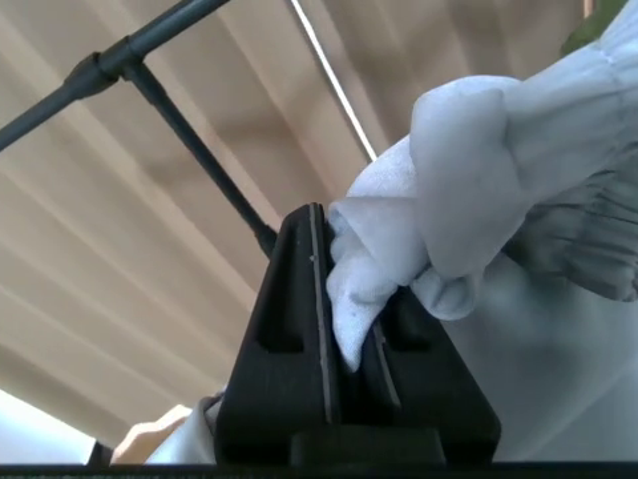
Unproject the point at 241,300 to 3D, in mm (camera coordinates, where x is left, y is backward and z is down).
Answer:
(184, -1025, 143)

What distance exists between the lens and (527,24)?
62.9 centimetres

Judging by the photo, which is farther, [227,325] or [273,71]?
[227,325]

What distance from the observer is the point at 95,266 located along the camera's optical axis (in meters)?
0.94

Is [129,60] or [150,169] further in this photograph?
[150,169]

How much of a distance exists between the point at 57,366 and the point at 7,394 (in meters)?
0.28

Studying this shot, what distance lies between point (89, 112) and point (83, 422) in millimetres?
1164

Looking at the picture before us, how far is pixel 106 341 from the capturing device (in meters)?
1.12

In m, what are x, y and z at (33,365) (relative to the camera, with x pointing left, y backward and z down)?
(0.812, -1.191, 0.358)

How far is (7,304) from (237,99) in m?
0.81

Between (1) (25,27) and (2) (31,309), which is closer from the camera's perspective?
(1) (25,27)

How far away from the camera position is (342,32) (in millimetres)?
621

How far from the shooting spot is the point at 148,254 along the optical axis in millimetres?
922

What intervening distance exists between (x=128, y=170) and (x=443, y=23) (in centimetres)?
57.3

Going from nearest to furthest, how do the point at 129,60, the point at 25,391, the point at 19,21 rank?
1. the point at 129,60
2. the point at 19,21
3. the point at 25,391

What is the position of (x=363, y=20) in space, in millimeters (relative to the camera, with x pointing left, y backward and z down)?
(-62, -610, -307)

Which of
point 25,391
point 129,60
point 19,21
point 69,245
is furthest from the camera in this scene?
point 25,391

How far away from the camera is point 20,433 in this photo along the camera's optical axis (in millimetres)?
1344

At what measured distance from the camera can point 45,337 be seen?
110.9 centimetres

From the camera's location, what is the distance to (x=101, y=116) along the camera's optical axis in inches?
27.51

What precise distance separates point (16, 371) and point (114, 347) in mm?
354

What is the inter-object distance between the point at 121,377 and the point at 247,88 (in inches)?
38.21

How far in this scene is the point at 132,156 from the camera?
2.465 ft
